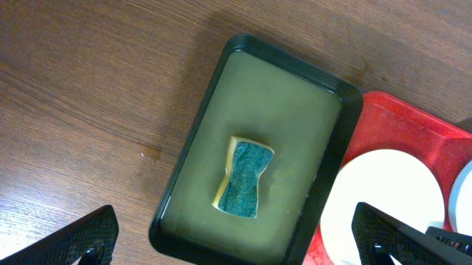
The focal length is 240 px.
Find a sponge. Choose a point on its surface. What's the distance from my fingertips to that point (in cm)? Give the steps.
Where the fingertips would meet: pixel (234, 217), depth ≈ 9.5 cm
Sponge: pixel (245, 179), depth ≈ 29.0 cm
Forward = object depth - fingertip depth = 29.0 - 9.5 = 19.5 cm
Right of the fingertips ≈ 1.1 cm
Down from the fingertips ≈ 2.2 cm
Distance = √(forward² + right² + down²) = √(19.5² + 1.1² + 2.2²) = 19.7 cm
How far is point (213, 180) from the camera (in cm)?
31.1
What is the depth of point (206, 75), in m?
0.314
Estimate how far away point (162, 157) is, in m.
0.306
